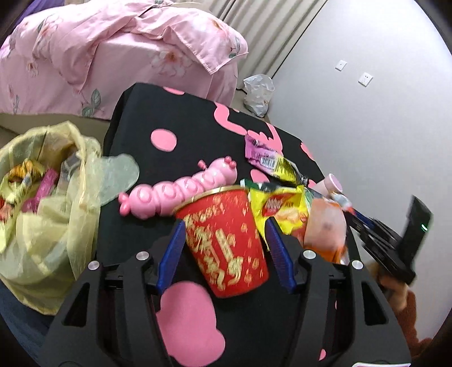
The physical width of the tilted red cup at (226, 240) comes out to 58 mm.
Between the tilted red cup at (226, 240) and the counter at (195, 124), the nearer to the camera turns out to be the tilted red cup.
